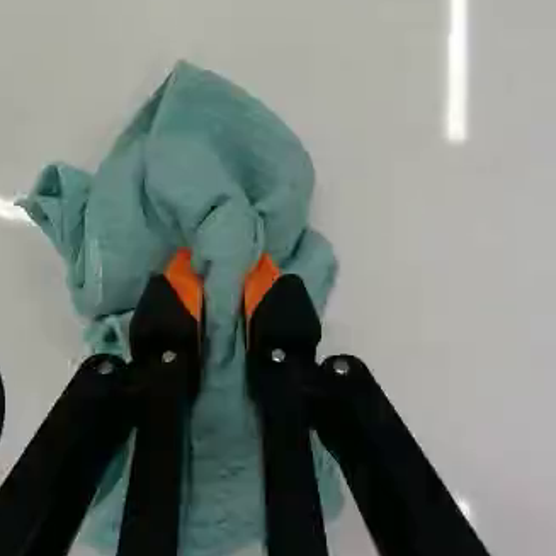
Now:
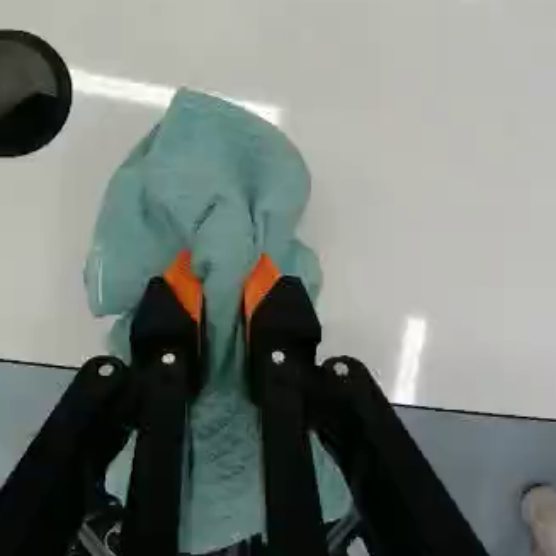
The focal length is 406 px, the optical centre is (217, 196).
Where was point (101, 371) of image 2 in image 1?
on the gripper
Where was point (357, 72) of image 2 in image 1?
[418, 385]
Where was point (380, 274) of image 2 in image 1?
out of view
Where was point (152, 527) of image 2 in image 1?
on the gripper
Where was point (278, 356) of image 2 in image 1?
on the gripper
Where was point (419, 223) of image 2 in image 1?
out of view
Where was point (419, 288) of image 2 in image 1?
out of view
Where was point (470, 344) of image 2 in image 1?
out of view
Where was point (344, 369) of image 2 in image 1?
on the gripper
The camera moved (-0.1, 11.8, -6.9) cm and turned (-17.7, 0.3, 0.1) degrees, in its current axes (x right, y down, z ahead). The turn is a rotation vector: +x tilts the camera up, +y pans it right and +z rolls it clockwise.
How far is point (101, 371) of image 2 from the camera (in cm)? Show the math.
Same point in image 1: it moves with the camera, so can't triangulate
Depth ≈ 12.1 cm
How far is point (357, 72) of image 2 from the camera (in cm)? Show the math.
Same point in image 1: (418, 385)
Lens distortion: small
Without the rotation = (418, 385) rotated by (17.7, -0.3, -0.1) degrees = (398, 247)
Shift in y = 247 - 72 = 175 px
Pixels from centre = 247 - 196 = 51 px
Depth = (focal length × move down - pixels from centre × move ahead) / shift = (406 × 11.8 - 51 × (-6.9)) / 175 = (4790.8 - (-351.9)) / 175 = 5142.7 / 175 = 29.4 cm
